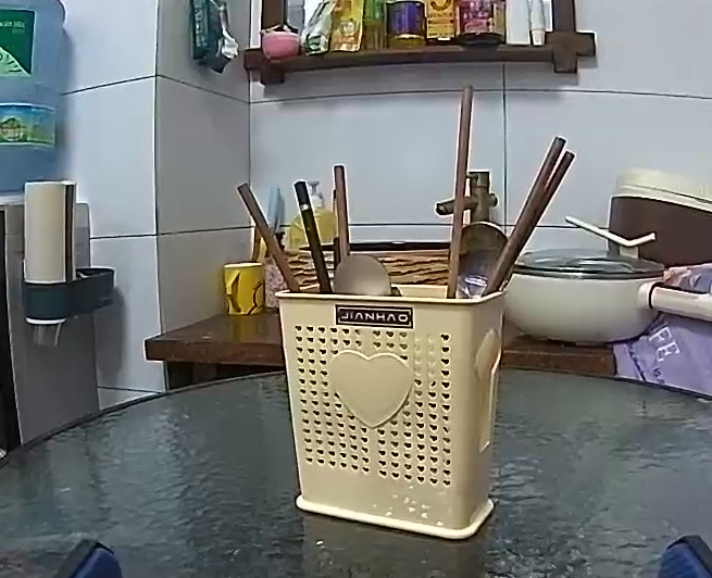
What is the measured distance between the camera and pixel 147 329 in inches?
48.67

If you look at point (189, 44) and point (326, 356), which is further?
point (189, 44)

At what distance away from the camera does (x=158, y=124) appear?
120.3cm

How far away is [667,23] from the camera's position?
50.59 inches

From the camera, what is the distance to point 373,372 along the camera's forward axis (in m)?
0.420

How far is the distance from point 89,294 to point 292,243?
0.512 m

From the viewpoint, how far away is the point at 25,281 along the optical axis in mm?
1043

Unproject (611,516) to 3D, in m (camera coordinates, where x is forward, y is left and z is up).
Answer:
(0.430, -0.181, -0.159)

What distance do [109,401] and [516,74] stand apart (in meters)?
1.105

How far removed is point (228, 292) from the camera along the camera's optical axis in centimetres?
140.8

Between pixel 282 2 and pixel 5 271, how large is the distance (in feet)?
2.992

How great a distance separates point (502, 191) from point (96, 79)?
885mm

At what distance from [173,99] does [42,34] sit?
0.295 metres

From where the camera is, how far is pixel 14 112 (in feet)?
3.492

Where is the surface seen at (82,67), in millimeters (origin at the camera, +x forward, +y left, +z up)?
(1219, 551, 453)

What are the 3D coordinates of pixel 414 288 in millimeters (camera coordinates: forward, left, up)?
(455, -40, 1)

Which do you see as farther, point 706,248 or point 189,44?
point 189,44

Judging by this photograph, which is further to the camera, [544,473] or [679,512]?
[544,473]

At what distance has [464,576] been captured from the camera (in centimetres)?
36.6

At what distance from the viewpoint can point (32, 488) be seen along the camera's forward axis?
0.497 m

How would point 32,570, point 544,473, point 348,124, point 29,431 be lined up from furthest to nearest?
point 348,124 → point 29,431 → point 544,473 → point 32,570

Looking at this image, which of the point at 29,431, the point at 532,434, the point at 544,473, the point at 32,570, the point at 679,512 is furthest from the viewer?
the point at 29,431

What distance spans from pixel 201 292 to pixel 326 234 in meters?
0.309
